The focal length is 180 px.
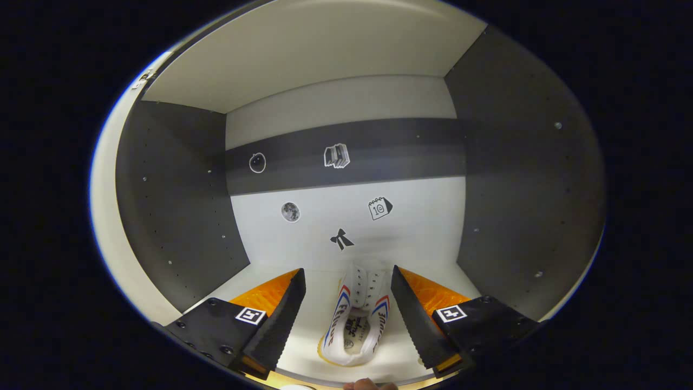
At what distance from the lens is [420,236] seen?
28.1 centimetres

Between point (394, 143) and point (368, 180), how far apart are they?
0.269 ft

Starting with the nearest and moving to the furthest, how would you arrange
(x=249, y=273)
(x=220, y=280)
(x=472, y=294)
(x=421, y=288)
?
(x=421, y=288), (x=472, y=294), (x=220, y=280), (x=249, y=273)

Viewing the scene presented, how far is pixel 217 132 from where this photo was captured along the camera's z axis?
270mm

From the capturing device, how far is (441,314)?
0.194 ft

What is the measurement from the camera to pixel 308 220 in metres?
0.302

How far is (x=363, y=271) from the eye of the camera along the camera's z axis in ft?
0.937

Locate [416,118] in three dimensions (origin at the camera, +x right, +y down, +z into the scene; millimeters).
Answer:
(117, -152, 242)

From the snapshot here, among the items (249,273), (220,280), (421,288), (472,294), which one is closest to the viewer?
(421,288)

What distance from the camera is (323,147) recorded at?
27.2 cm

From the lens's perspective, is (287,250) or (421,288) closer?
(421,288)

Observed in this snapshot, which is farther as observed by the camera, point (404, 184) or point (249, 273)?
point (249, 273)

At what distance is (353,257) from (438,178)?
22.0 cm

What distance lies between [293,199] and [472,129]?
0.335 m

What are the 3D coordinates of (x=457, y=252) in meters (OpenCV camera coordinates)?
(0.221, 0.122, 0.277)

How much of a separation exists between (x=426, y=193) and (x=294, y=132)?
257 millimetres

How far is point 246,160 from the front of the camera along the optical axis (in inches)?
11.74

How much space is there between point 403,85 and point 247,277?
1.763 feet

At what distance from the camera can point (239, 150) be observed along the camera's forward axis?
29.6 cm

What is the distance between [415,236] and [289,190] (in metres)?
0.245

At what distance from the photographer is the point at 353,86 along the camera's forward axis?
244 mm

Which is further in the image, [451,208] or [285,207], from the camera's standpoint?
[285,207]

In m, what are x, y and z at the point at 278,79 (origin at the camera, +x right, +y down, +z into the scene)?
(-0.121, -0.236, 0.213)
